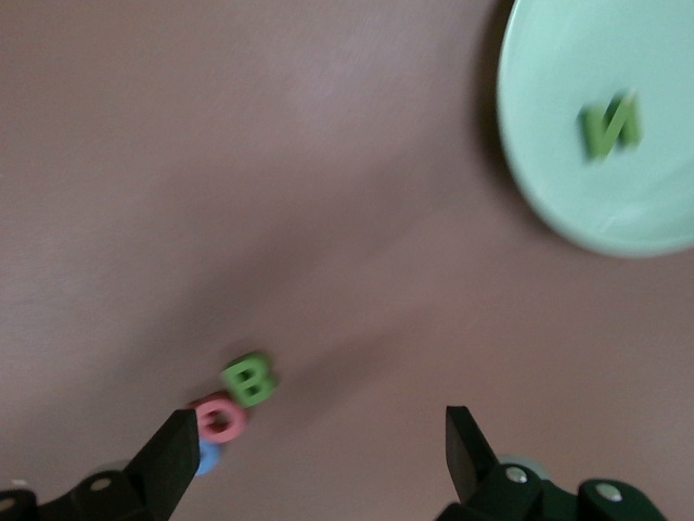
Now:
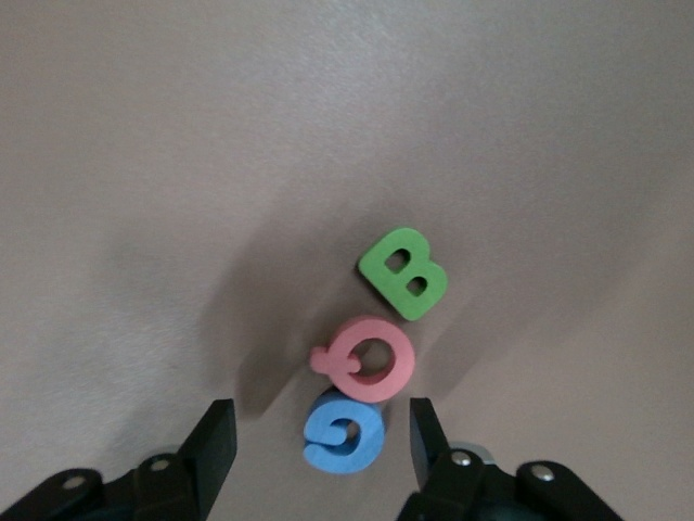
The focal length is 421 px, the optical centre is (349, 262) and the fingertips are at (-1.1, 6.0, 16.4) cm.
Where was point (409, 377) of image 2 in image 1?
[240, 433]
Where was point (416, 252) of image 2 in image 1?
[255, 375]
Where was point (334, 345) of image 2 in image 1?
[198, 409]
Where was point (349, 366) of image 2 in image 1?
[205, 420]
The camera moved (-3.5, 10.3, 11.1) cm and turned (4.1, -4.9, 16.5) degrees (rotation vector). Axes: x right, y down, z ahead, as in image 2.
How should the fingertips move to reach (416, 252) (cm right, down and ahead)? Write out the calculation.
In image 1: (255, 375)
Lens distortion: small
Without the rotation = (255, 375) rotated by (-4.1, 4.9, -16.5) degrees = (330, 423)
Shift in y = 423 - 252 = 171 px
Pixels from centre = 423 - 262 = 161 px
Depth = (focal length * move down - pixels from centre * move ahead) / shift = (421 * 10.3 - 161 * 11.1) / 171 = (4336.3 - 1787.1) / 171 = 2549.2 / 171 = 14.9 cm
Right of the camera = (x - centre x) * depth / focal length = (416 - 349) * 14.9 / 421 = 2.4 cm
Down from the camera = (y - centre y) * depth / focal length = (252 - 262) * 14.9 / 421 = -0.4 cm
Offset = (right, down, depth) - fingertips = (2.4, -0.4, 14.9) - (-1.1, 6.0, 16.4) = (3.5, -6.4, -1.5) cm
If I closed now, would that point be between the fingertips? no
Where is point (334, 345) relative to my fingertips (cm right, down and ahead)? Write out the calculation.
In image 1: (198, 409)
Lens distortion: small
Without the rotation = (198, 409) rotated by (-4.1, 4.9, -16.5) degrees = (285, 472)
Shift in y = 472 - 345 = 127 px
Pixels from centre = 472 - 262 = 210 px
Depth = (focal length * move down - pixels from centre * move ahead) / shift = (421 * 10.3 - 210 * 11.1) / 127 = (4336.3 - 2331) / 127 = 2005.3 / 127 = 15.8 cm
Right of the camera = (x - centre x) * depth / focal length = (334 - 349) * 15.8 / 421 = -0.6 cm
Down from the camera = (y - centre y) * depth / focal length = (345 - 262) * 15.8 / 421 = 3.1 cm
Offset = (right, down, depth) - fingertips = (-0.6, 3.1, 15.8) - (-1.1, 6.0, 16.4) = (0.5, -2.9, -0.6) cm
If I closed now, would that point be between the fingertips? no
